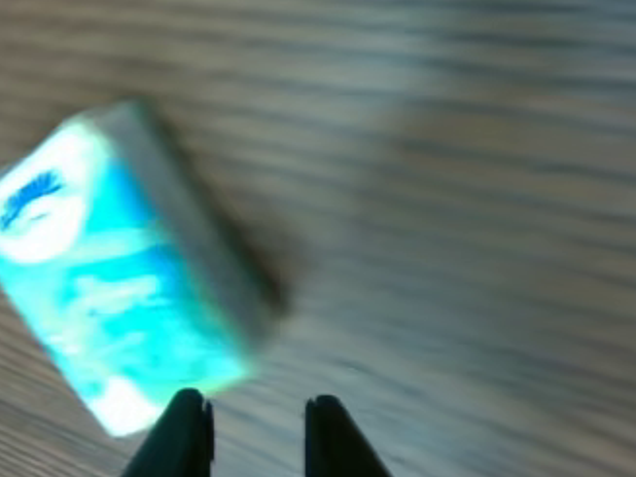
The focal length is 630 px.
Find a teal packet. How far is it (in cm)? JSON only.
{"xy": [139, 293], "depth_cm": 14.6}
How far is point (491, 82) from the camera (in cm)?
13.9
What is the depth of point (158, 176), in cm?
15.6
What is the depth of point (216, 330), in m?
0.147
